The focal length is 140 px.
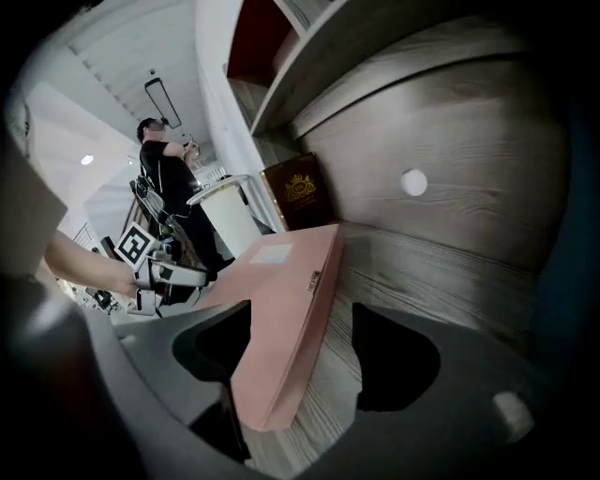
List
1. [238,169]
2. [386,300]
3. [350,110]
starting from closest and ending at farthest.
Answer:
[386,300]
[350,110]
[238,169]

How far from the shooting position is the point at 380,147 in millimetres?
215

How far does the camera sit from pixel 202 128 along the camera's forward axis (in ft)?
7.953

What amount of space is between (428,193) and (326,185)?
27.4 centimetres

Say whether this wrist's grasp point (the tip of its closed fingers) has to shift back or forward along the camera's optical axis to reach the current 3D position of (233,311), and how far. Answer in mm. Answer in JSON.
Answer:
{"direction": "back", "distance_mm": 38}

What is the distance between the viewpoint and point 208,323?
49mm

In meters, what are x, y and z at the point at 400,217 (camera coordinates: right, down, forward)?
(0.209, -0.036, 0.257)

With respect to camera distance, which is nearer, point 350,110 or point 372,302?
point 372,302

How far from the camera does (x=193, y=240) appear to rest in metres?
0.994

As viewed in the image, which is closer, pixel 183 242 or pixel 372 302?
pixel 372 302

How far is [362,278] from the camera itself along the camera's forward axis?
0.222 metres

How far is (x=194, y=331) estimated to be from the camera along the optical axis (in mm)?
40

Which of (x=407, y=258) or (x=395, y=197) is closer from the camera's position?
(x=407, y=258)

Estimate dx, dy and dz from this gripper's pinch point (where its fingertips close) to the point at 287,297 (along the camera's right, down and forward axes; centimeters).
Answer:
(-0.9, 2.7, 6.5)

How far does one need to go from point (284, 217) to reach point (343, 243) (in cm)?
17.5

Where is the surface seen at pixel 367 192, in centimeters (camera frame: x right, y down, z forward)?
(15.5, -9.7, 29.8)

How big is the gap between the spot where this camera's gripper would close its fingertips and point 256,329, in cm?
8.0

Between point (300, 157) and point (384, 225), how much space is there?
0.281 metres

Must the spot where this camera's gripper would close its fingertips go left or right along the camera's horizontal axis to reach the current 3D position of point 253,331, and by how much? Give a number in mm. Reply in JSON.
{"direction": "left", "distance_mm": 47}

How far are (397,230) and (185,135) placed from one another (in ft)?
13.424

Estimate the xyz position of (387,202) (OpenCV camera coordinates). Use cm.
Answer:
(18.5, -6.8, 26.8)

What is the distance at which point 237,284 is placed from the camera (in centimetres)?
23.5

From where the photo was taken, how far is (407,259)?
21.2 centimetres

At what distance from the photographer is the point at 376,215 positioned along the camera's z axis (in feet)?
1.018

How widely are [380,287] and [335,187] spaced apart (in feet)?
0.948

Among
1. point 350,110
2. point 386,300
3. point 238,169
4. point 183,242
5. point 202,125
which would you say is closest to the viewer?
point 386,300

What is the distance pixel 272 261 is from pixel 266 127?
340 millimetres
